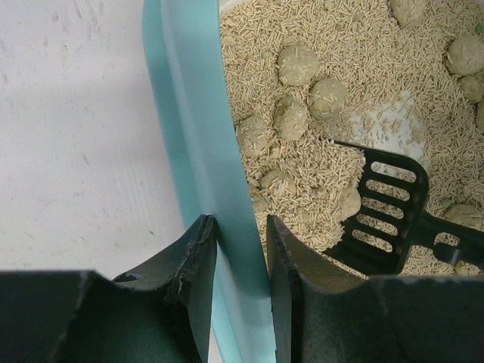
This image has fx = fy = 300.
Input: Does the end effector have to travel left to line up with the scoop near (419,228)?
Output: no
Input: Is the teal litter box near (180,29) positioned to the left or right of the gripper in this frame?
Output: left
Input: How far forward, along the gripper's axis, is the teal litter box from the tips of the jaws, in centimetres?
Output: 3.7
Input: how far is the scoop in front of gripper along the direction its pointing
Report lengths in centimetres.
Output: 3.2
